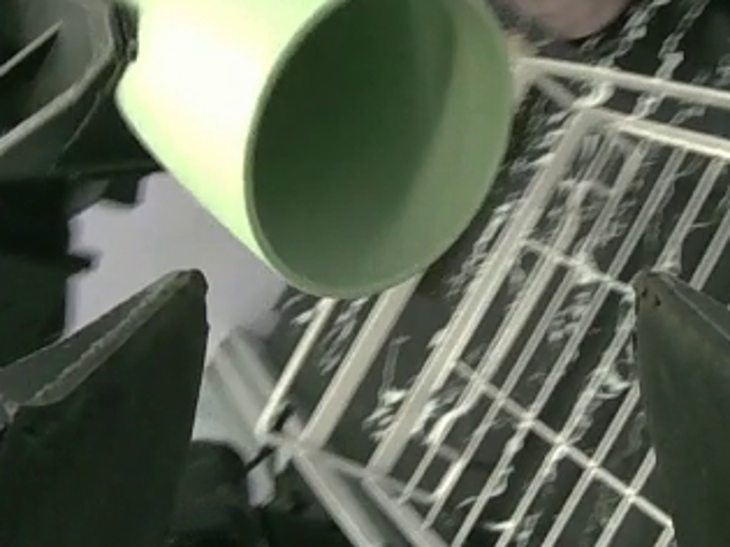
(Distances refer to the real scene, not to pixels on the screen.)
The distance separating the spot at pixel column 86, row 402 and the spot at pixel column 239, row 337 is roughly 76 centimeters.
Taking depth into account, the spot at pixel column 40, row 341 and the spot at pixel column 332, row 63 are 23 centimeters apart.
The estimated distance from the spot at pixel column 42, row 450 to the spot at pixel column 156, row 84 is 13 centimeters.
